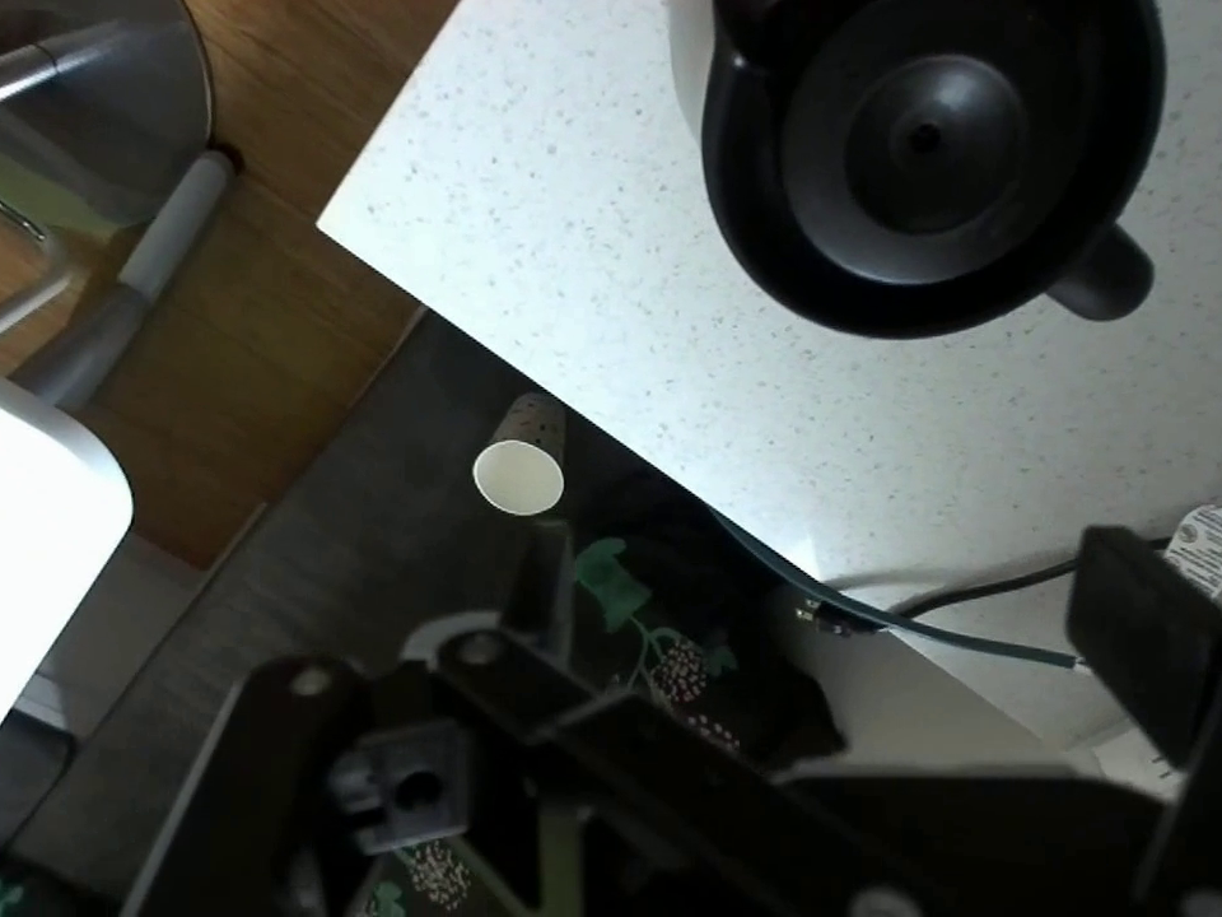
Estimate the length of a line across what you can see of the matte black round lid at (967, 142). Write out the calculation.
True span: about 8.8 cm
Endpoints: (782, 142), (1081, 142)
Span in pixels = 1081 - 782 = 299 px
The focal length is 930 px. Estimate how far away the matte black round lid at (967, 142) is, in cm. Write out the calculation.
Depth = focal length * true span / span in pixels = 930 * 8.8 / 299 = 27.4 cm
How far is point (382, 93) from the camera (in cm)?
133.3
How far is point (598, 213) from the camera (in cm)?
46.8
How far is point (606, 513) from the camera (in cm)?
102.4
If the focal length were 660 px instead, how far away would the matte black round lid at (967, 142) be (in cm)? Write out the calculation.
Depth = focal length * true span / span in pixels = 660 * 8.8 / 299 = 19.4 cm
